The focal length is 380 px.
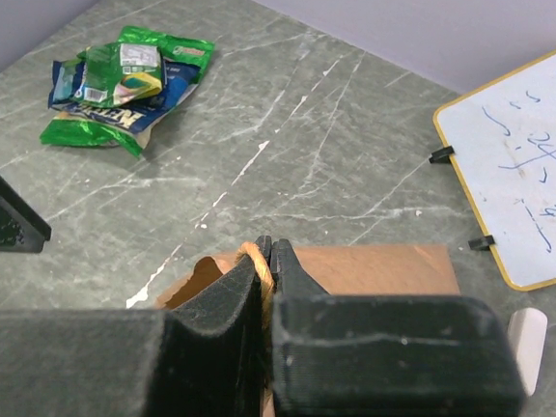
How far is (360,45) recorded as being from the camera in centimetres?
70.5

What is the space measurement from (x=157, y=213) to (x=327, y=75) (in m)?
0.381

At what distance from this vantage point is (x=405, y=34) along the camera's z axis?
0.638m

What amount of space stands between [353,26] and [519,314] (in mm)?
544

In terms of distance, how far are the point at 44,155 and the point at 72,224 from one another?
0.143m

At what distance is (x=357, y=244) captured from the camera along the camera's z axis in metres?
0.537

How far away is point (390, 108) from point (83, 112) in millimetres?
492

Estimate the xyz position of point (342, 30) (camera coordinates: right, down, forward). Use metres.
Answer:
(0.122, -0.339, 0.707)

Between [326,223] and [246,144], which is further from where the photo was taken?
[246,144]

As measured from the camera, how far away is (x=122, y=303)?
0.510 metres

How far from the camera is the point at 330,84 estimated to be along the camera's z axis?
26.27 inches

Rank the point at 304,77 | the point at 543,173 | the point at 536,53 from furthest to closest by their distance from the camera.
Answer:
1. the point at 304,77
2. the point at 536,53
3. the point at 543,173

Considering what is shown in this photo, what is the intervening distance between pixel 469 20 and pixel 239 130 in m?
0.395

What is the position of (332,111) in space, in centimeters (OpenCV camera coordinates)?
(9.3, -16.5, 64.1)

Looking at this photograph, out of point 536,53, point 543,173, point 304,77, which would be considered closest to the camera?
point 543,173

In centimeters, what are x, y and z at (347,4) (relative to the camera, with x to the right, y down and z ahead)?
(12.3, -36.4, 66.1)

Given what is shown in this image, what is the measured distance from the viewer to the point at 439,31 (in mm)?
599

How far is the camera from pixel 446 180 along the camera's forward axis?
57.7 centimetres

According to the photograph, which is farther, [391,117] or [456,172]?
[391,117]

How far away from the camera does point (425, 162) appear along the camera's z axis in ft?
1.941

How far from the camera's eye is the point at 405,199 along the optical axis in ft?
1.854

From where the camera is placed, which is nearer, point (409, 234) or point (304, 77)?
point (409, 234)

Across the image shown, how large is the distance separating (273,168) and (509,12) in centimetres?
40.6
